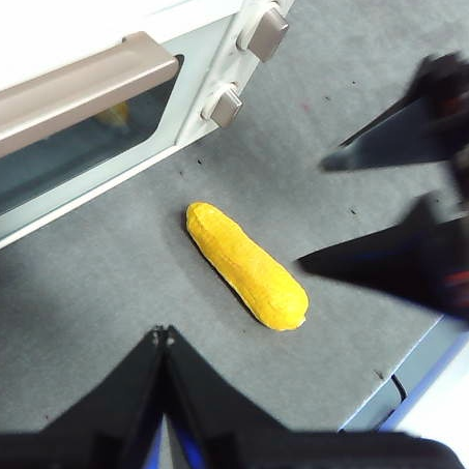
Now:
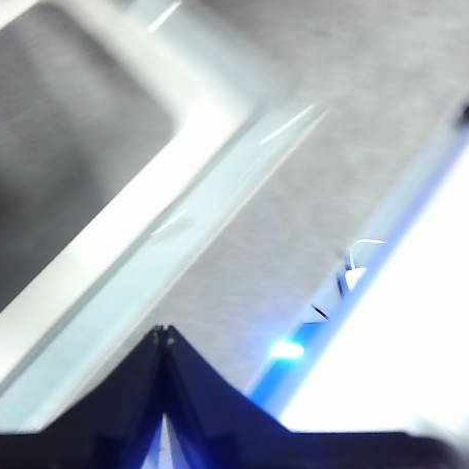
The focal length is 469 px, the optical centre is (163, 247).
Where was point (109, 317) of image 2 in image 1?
hidden
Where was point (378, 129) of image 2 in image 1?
hidden
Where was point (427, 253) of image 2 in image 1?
[465, 386]
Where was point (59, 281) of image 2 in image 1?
hidden
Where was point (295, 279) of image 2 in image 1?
[340, 385]
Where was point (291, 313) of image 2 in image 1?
[337, 413]
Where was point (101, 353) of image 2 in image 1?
hidden
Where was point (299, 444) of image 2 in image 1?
on the gripper
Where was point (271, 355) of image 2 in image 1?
hidden
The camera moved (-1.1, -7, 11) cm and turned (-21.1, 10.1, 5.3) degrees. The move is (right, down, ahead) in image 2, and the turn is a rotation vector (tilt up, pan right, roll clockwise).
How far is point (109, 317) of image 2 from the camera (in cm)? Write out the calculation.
In image 1: hidden, so can't triangulate
Estimated depth ~ 26.7 cm
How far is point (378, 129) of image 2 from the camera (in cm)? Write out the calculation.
In image 1: hidden, so can't triangulate
Estimated depth ~ 36.4 cm
